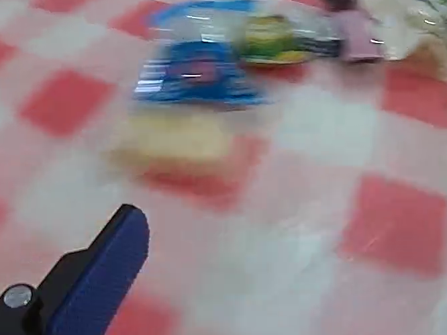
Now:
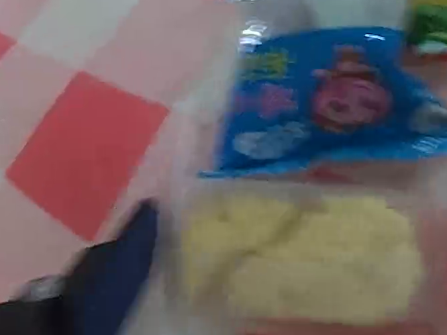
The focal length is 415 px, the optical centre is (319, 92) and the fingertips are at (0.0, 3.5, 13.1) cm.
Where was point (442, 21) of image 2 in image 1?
[260, 49]
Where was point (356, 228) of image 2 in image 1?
[196, 128]
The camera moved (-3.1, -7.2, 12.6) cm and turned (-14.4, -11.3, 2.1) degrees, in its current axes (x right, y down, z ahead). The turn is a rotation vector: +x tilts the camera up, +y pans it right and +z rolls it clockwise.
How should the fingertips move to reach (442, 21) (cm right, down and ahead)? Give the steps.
Same point in image 1: (260, 49)
Lens distortion: small
Without the rotation = (260, 49) rotated by (14.4, 11.3, -2.1) degrees = (338, -60)
Disparity in x = 338 − 442 = -104 px
Pixels from centre = 338 − 319 = 19 px
Depth = (focal length × move right − pixels from centre × move ahead) ÷ disparity = (415 × (-3.1) − 19 × 12.6) ÷ (-104) = (-1286.5 − 239.4) ÷ (-104) = -1525.9 ÷ (-104) = 14.7 cm
Right of the camera ≈ 4.5 cm
Down from the camera ≈ -2.6 cm
From the fingertips = (right, down, depth) − fingertips = (4.5, -2.6, 14.7) − (0.0, 3.5, 13.1) = (4.5, -6.1, 1.6) cm
Is that point where the fingertips would close? no
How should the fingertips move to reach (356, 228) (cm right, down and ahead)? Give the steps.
Same point in image 1: (196, 128)
Lens distortion: small
Without the rotation = (196, 128) rotated by (14.4, 11.3, -2.1) degrees = (280, 26)
Disparity in y = 26 − 228 = -202 px
Pixels from centre = 26 − 92 = -66 px
Depth = (focal length × move down − pixels from centre × move ahead) ÷ disparity = (415 × (-7.2) − (-66) × 12.6) ÷ (-202) = (-2988 − (-831.6)) ÷ (-202) = -2156.4 ÷ (-202) = 10.7 cm
Right of the camera ≈ 1.0 cm
Down from the camera ≈ 3.7 cm
From the fingertips = (right, down, depth) − fingertips = (1.0, 3.7, 10.7) − (0.0, 3.5, 13.1) = (1.0, 0.2, -2.4) cm
Is that point where the fingertips would close? yes
